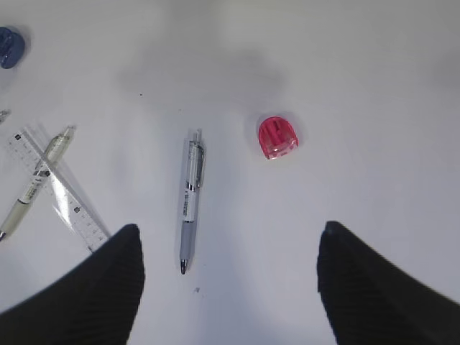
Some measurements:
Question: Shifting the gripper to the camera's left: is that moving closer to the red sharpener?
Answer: no

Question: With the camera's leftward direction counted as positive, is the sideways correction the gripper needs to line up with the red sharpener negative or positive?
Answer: negative

